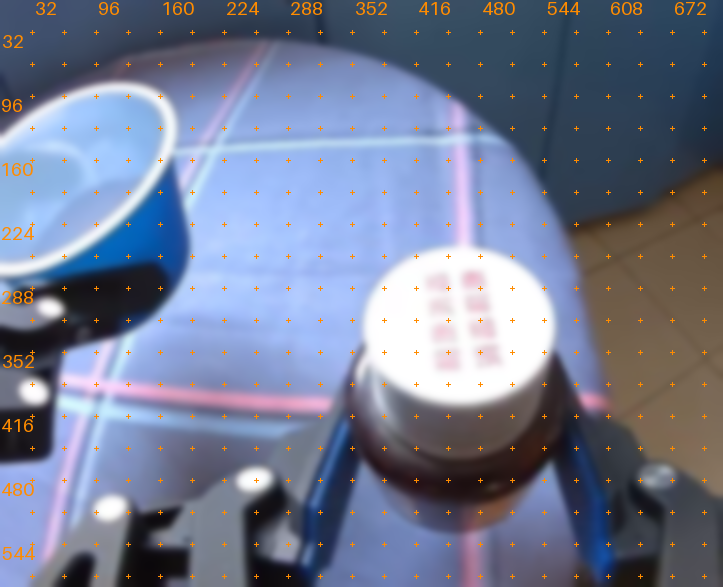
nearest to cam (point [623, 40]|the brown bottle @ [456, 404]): brown bottle @ [456, 404]
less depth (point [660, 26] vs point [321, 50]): point [321, 50]
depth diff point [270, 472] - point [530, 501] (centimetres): -6.6
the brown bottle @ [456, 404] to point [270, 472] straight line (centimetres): 3.8
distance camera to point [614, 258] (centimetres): 96.7
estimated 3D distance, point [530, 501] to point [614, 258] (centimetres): 96.1
